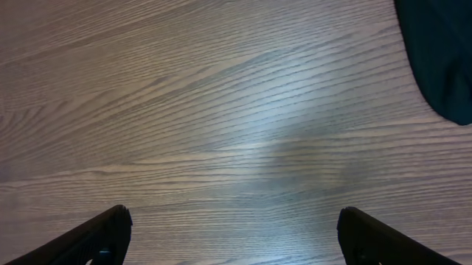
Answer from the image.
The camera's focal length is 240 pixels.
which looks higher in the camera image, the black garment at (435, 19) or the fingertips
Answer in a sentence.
In the camera image, the black garment at (435, 19) appears higher than the fingertips.

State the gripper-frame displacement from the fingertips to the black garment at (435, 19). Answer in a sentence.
The three-part move needed to put the fingertips on the black garment at (435, 19) is 22.9 cm right, 7.5 cm up and 23.0 cm forward.

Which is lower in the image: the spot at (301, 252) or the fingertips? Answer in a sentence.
In the image, the spot at (301, 252) appears lower than the fingertips.

